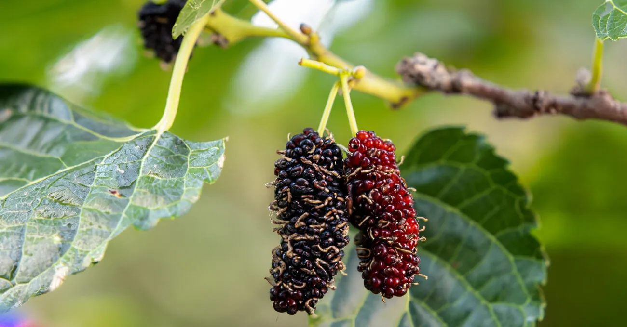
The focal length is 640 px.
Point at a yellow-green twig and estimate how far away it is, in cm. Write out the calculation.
Location: (314, 51)
Opposite edges: (214, 11), (417, 96)
Size in the image = √((417 − 214)² + (96 − 11)²) = 220 px
Physical size ≈ 3.6 cm
Distance = focal length × physical size / size in the image = 640 × 3.6 / 220 = 10.5 cm
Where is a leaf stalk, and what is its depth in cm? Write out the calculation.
Location: (179, 75)
Opposite edges: (160, 134), (204, 15)
Size in the image = √((204 − 160)² + (134 − 15)²) = 127 px
Physical size ≈ 1.8 cm
Distance = focal length × physical size / size in the image = 640 × 1.8 / 127 = 9.1 cm
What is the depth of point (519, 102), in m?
0.112
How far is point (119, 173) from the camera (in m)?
0.082
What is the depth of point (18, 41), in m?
0.144
